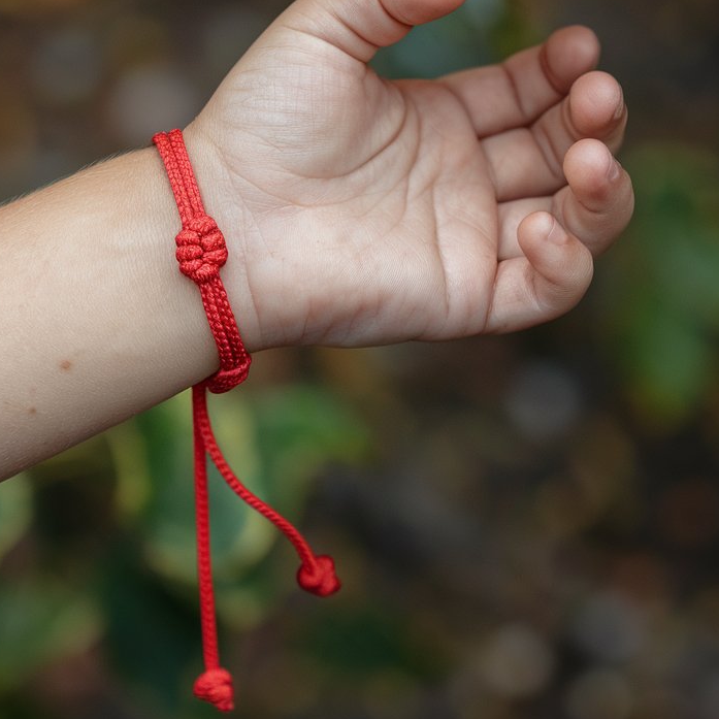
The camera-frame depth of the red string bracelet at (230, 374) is 0.33 m.
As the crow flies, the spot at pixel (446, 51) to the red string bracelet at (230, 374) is 0.12 m.
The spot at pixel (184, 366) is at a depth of 0.33 m.
